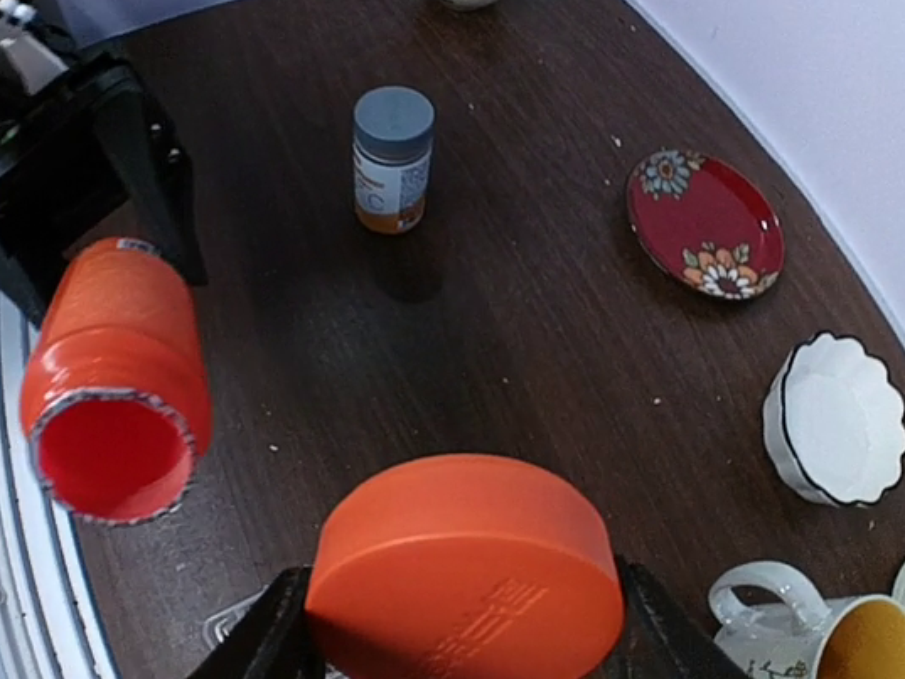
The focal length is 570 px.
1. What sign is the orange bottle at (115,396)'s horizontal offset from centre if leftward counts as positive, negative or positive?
positive
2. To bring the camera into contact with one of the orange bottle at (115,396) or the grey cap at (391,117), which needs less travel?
the orange bottle
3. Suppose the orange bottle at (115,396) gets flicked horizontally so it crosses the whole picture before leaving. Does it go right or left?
right
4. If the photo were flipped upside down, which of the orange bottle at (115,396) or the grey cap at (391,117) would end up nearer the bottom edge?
the grey cap
